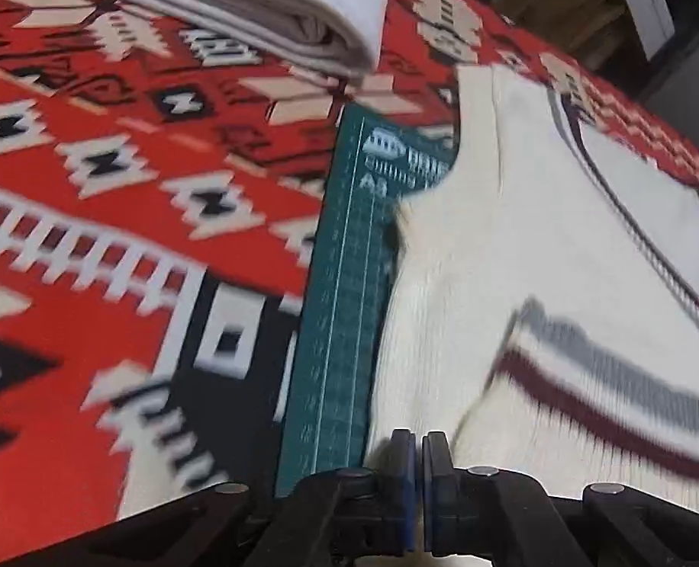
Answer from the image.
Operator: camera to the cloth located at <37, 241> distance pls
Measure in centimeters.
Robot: 16 cm
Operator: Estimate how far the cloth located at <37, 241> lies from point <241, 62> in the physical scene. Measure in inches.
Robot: 5 in
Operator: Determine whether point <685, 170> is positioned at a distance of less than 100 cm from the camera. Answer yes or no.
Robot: Yes
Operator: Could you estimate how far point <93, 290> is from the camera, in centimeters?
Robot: 16 cm
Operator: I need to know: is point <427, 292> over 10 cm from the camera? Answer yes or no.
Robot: Yes
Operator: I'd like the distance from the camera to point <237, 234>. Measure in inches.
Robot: 8 in
